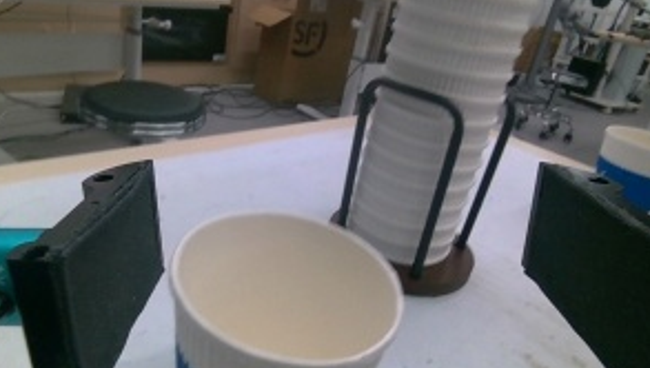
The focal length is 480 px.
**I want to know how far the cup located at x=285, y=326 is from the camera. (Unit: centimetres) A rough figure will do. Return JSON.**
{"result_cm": 18}

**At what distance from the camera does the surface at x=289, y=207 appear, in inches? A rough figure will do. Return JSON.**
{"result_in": 15}

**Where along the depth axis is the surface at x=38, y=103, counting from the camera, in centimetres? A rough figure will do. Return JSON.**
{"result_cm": 211}

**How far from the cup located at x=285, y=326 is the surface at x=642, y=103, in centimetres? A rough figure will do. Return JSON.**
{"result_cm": 556}

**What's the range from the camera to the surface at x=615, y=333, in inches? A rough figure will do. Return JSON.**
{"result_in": 3}

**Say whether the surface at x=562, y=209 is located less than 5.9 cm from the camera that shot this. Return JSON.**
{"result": false}

